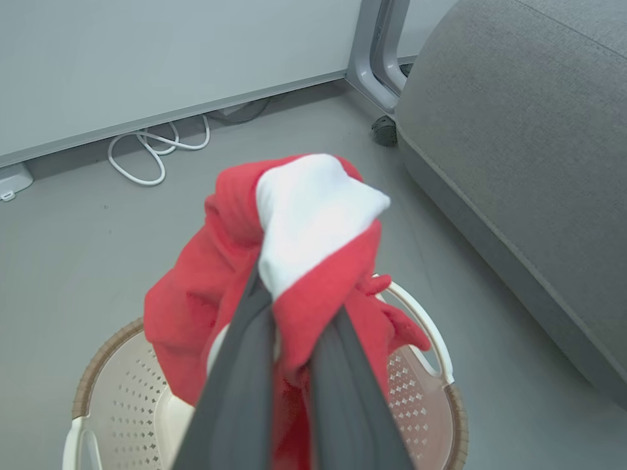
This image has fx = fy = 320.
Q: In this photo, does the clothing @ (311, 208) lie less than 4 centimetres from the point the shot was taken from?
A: no
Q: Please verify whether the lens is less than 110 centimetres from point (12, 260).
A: yes
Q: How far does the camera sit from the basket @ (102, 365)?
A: 25.5 centimetres
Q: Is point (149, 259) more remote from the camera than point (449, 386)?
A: yes
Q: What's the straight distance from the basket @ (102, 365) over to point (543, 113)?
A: 47.8 centimetres
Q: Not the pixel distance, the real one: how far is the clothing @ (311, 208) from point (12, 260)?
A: 58.1 centimetres
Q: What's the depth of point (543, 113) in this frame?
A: 32.6 centimetres
